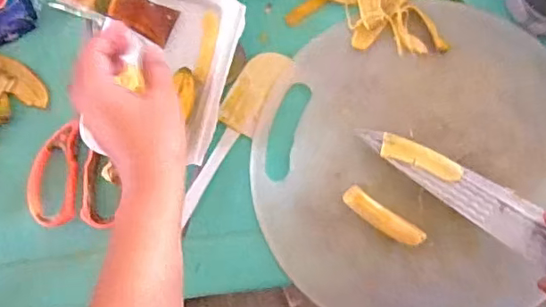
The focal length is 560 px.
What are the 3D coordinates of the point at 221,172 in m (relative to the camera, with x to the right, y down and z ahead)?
(-0.049, 0.018, 0.536)

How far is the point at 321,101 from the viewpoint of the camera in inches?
20.72

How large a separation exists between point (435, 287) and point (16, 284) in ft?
1.304

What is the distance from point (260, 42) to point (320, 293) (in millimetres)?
244

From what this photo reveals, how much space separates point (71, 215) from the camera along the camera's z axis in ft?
1.785

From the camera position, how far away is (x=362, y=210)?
18.97 inches

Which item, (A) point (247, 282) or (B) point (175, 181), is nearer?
(B) point (175, 181)

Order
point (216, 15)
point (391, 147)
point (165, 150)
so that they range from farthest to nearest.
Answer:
point (216, 15)
point (391, 147)
point (165, 150)

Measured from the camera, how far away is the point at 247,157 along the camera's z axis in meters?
0.535

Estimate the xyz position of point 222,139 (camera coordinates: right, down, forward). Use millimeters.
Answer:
(-48, -13, 541)

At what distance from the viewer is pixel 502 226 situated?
45.2 centimetres

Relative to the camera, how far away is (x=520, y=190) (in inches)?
19.25

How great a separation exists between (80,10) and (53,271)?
0.823 ft

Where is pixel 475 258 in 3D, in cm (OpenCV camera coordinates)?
(17.8, 9.3, 49.7)

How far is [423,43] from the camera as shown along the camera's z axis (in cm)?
51.0

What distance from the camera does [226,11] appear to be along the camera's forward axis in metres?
0.528

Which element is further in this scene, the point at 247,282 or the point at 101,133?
the point at 247,282

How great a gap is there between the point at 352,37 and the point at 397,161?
0.403ft

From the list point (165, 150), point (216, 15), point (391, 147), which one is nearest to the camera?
point (165, 150)

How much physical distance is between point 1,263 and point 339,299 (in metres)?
0.331

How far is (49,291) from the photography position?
1.765 ft

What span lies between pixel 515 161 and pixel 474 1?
15.6cm
